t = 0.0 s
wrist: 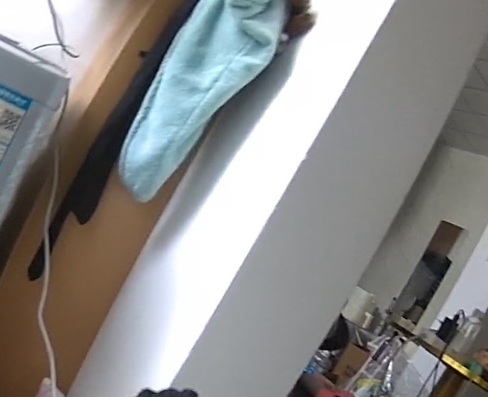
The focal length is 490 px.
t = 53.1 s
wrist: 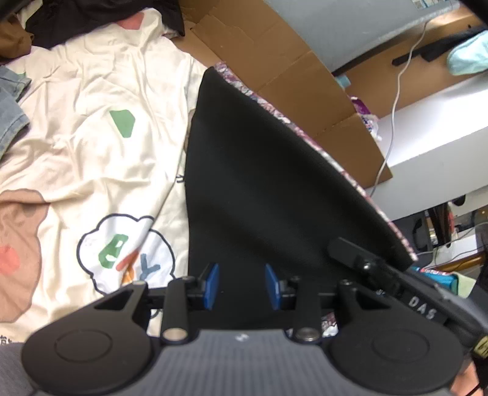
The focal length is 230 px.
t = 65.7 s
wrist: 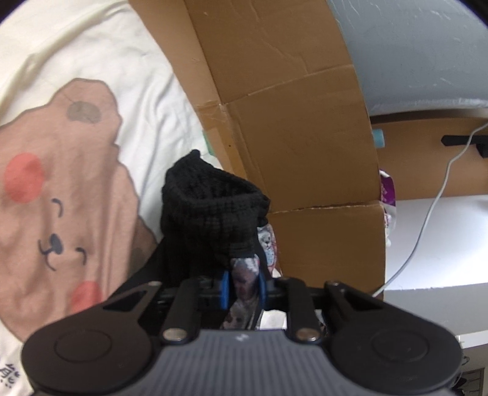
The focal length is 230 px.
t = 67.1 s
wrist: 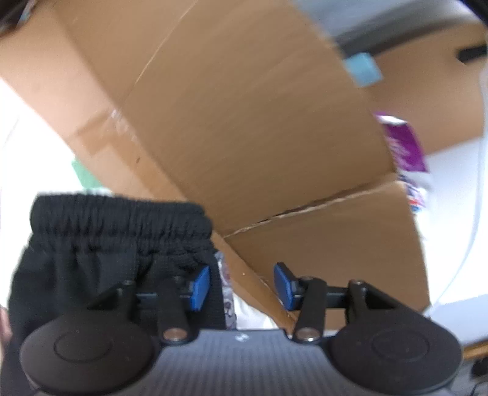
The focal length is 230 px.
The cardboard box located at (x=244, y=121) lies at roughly 19 cm from the camera.
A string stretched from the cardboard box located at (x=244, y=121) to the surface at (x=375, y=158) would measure 12 cm.
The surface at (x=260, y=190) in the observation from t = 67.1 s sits 23 cm from the camera.
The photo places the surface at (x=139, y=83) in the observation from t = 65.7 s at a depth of 19 cm.
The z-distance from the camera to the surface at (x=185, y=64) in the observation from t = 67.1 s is 18 cm.
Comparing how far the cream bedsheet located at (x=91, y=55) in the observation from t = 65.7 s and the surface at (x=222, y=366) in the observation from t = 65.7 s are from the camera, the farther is the cream bedsheet located at (x=91, y=55) in the observation from t = 65.7 s.
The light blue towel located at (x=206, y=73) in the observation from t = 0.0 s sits 83 cm from the camera.
